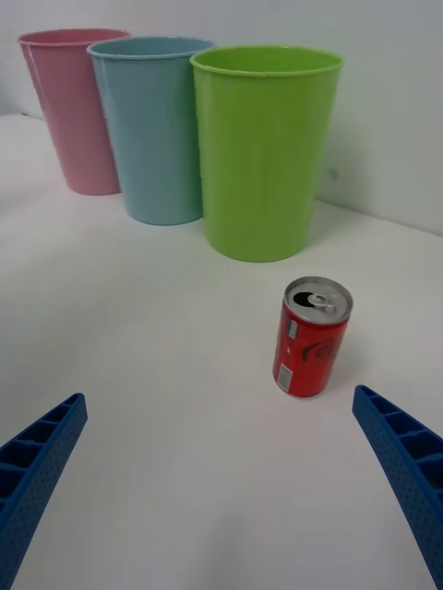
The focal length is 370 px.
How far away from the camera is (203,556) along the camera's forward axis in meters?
0.239

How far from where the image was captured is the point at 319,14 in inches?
18.30

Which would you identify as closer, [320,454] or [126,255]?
[320,454]

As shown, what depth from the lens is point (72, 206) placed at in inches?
23.71

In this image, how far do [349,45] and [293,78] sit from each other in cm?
20.6

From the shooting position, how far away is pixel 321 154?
422 millimetres

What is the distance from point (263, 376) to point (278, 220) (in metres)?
0.198

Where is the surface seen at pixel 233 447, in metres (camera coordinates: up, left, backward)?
(-0.122, -0.012, -0.295)

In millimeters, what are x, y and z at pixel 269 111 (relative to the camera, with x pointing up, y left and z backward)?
(184, -50, -354)

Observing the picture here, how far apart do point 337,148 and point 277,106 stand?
0.235 metres

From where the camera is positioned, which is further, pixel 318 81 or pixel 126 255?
pixel 126 255

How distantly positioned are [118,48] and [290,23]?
23.9 centimetres

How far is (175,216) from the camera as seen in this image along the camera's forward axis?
1.788 ft

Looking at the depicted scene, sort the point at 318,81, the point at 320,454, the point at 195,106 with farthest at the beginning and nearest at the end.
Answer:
the point at 195,106 → the point at 318,81 → the point at 320,454

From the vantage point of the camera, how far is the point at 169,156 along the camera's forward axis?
1.586 feet

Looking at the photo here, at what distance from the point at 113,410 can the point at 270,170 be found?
0.969ft

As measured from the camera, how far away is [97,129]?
0.554 meters

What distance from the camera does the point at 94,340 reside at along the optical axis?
1.255 ft

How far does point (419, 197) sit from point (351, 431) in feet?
1.243

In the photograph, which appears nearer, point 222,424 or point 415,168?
point 222,424

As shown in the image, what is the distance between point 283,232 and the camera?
45.7 centimetres

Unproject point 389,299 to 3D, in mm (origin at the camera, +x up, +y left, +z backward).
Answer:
(-2, -202, -425)

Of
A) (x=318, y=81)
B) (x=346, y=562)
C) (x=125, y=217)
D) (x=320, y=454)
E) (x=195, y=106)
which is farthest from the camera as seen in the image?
(x=125, y=217)
